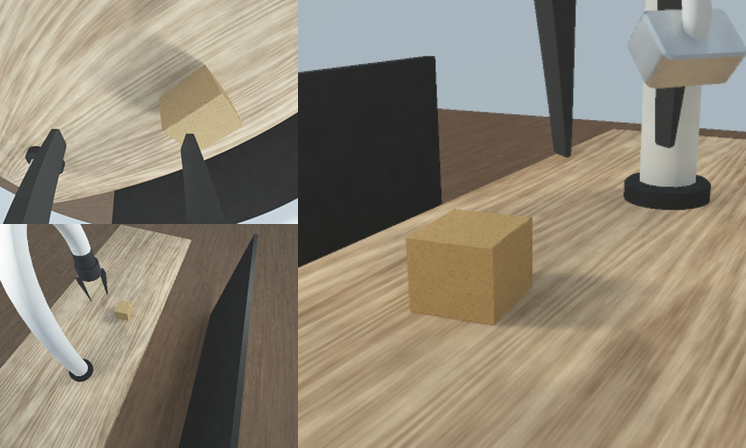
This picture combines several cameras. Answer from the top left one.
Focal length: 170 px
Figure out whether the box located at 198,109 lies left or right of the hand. right
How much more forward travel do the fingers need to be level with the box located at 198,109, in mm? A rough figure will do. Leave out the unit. 57
